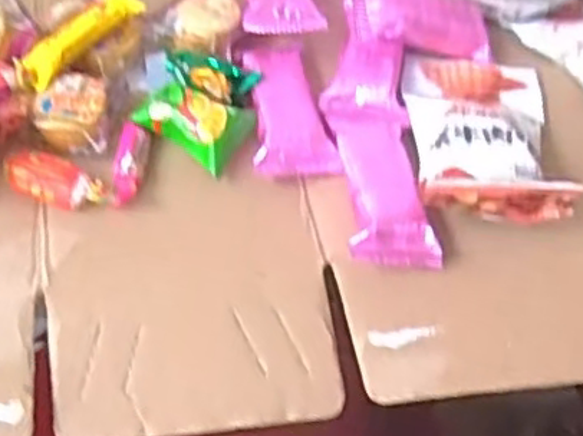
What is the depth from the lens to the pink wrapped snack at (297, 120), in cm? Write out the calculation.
Opposite edges: (284, 44), (299, 179)
True size parallel to the image plane: about 7.6 cm
Apparent size = sqrt((299 - 284)^2 + (179 - 44)^2) = 136 px
Focal length: about 840 px
Distance from the camera = focal length * true size / apparent size = 840 * 7.6 / 136 = 46.9 cm
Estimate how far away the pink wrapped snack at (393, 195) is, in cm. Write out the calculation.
Opposite edges: (377, 120), (398, 267)
True size parallel to the image plane: about 7.6 cm
Apparent size = sqrt((398 - 377)^2 + (267 - 120)^2) = 148 px
Distance from the camera = focal length * true size / apparent size = 840 * 7.6 / 148 = 43.1 cm
